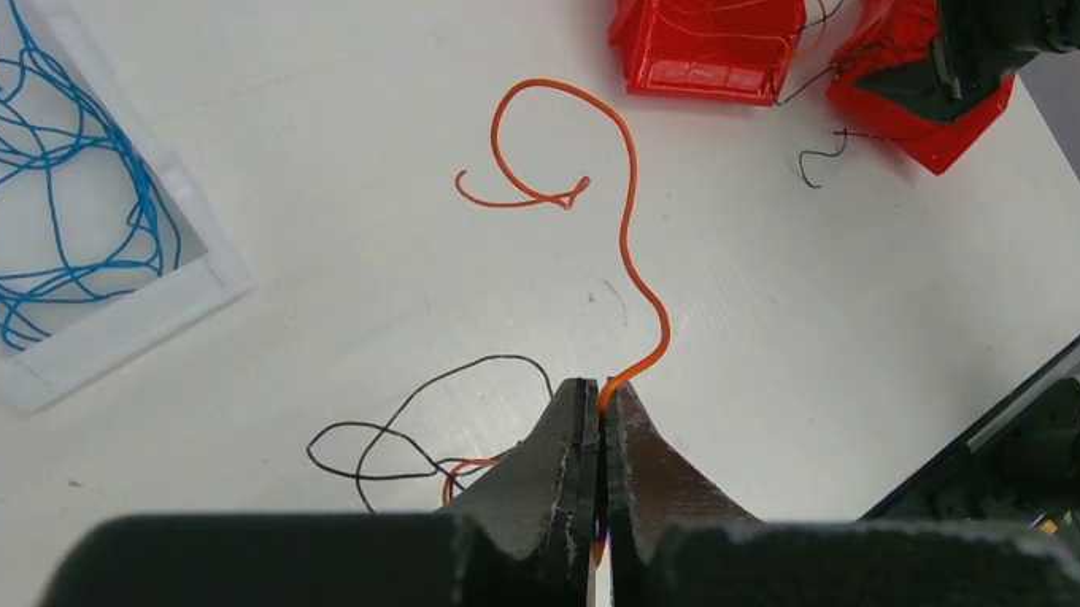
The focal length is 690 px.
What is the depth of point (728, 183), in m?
0.52
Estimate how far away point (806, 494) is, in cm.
48.8
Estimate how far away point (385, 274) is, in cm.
42.6
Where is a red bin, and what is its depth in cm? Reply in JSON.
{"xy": [707, 26], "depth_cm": 52.2}
